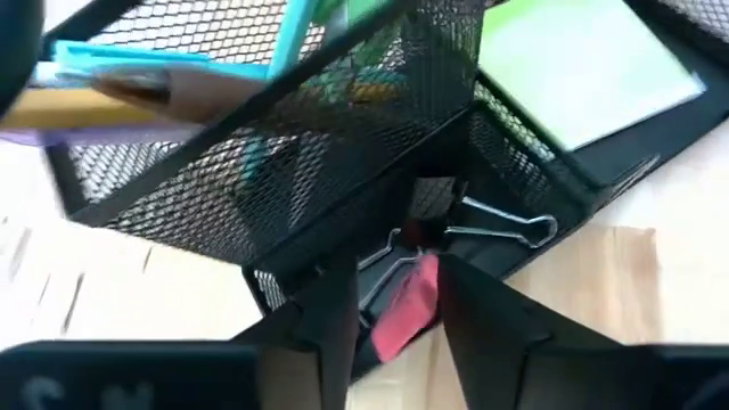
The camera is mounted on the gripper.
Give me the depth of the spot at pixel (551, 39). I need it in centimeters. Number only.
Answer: 17.0
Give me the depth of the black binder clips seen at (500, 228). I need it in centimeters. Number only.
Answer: 14.3
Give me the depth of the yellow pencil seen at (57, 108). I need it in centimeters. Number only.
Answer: 7.1
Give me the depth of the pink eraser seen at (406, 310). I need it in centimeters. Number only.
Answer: 10.1
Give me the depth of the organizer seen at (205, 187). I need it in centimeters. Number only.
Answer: 8.2
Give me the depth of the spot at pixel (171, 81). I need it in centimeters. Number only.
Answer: 7.3
